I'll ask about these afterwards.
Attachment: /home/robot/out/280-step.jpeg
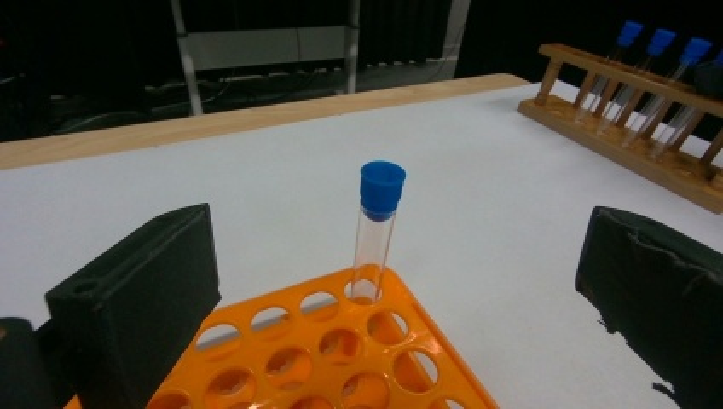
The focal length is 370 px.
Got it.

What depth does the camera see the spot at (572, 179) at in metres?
0.367m.
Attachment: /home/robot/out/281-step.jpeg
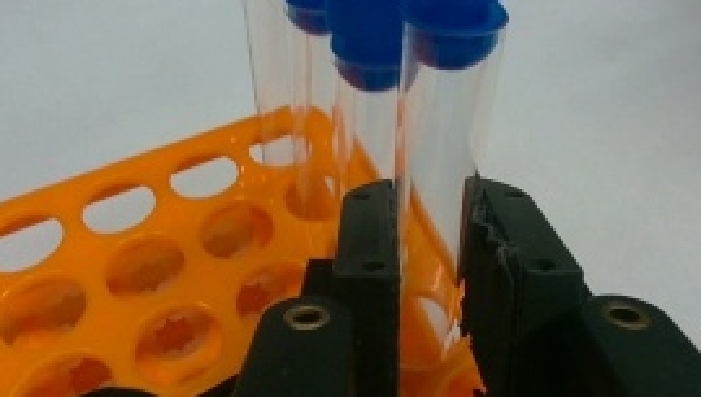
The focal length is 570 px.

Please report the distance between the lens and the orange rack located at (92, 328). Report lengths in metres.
0.122m.
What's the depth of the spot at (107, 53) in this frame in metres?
0.276m.
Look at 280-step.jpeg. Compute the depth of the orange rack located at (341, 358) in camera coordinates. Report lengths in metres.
0.159m.
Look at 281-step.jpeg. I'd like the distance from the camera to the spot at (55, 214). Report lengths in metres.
0.144m.
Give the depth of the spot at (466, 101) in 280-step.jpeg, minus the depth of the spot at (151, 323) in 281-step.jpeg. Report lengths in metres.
0.386m.
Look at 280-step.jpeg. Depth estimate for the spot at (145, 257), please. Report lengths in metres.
0.064m.
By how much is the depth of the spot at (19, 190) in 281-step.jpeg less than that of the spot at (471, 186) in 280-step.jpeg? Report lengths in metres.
0.128m.
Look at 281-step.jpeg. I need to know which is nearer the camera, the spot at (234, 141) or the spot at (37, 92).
The spot at (234, 141).
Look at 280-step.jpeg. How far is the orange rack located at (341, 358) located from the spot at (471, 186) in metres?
0.231m.
